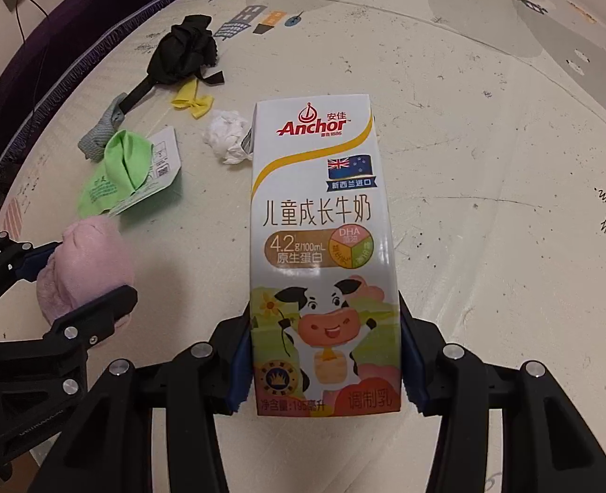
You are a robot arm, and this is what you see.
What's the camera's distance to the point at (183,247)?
0.260 m
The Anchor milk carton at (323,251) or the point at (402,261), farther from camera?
The point at (402,261)
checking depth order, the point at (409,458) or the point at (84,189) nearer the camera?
The point at (409,458)
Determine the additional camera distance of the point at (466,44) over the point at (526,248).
0.064 m
